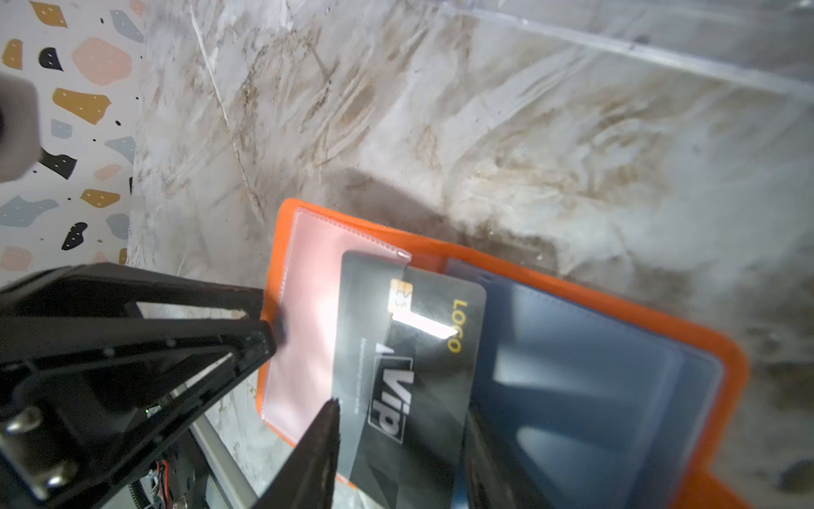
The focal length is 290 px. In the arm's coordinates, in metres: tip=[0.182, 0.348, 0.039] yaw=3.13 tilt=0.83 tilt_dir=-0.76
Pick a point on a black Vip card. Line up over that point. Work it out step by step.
Black Vip card: at (411, 313)
Going straight down, the gripper lands at: (399, 414)
Error right in the picture ≈ 0.007 m
Error up in the picture ≈ 0.032 m
Picture right, in the arm's axes = (cos(yaw), sin(yaw)) = (cos(3.13), sin(3.13)) = (-1.000, 0.012)
Picture up, in the arm's axes = (-sin(yaw), cos(yaw)) = (-0.012, -1.000)
Move = error right × picture right + error up × picture up = 0.007 × (-1.000, 0.012) + 0.032 × (-0.012, -1.000) = (-0.007, -0.032) m
Goal = tip + move = (0.182, 0.348) + (-0.007, -0.032) = (0.175, 0.316) m
Length of the move = √((-0.007)² + (-0.032)²) = 0.033 m
Lined up before moving (within 0.02 m)? 0.033 ≥ 0.02, so no
